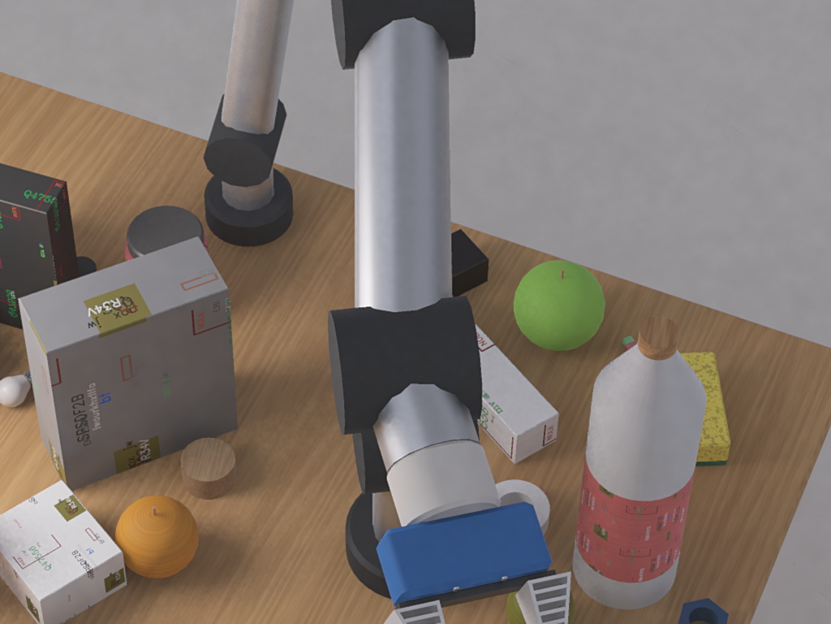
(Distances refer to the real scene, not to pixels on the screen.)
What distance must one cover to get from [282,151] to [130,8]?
379mm

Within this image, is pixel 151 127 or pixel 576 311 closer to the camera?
pixel 576 311

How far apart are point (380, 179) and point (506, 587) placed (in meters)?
0.290

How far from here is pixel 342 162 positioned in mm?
3447

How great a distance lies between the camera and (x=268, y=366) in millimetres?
2187

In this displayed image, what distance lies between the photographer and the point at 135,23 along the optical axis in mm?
3624

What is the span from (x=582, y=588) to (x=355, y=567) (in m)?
0.192

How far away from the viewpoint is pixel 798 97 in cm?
354.9

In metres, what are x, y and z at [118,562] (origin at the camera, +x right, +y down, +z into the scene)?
(-0.246, 0.207, 2.000)

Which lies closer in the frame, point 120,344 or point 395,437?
point 395,437

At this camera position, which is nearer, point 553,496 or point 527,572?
point 527,572

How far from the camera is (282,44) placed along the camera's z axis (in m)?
2.108

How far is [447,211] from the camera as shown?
1655 mm

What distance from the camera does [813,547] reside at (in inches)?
119.48

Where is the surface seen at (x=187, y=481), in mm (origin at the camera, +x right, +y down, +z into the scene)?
(-197, 146, 2083)

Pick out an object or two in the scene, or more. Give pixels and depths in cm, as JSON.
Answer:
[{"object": "box", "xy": [131, 361], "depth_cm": 200.4}, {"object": "bottle", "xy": [639, 470], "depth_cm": 187.7}]

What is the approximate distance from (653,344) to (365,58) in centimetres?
31.7

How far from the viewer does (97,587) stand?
2.004 m
